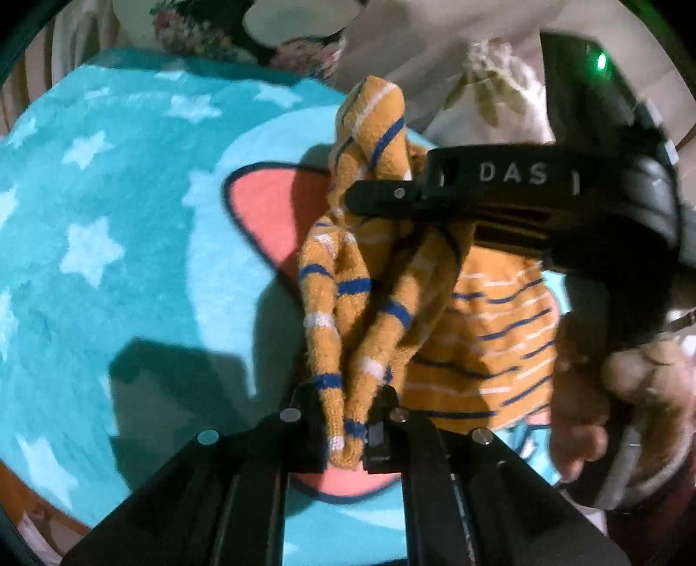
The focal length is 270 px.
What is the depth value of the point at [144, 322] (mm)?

136 millimetres

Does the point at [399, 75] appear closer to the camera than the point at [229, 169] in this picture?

no

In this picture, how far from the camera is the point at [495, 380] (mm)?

217 millimetres

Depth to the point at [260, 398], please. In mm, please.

156 millimetres

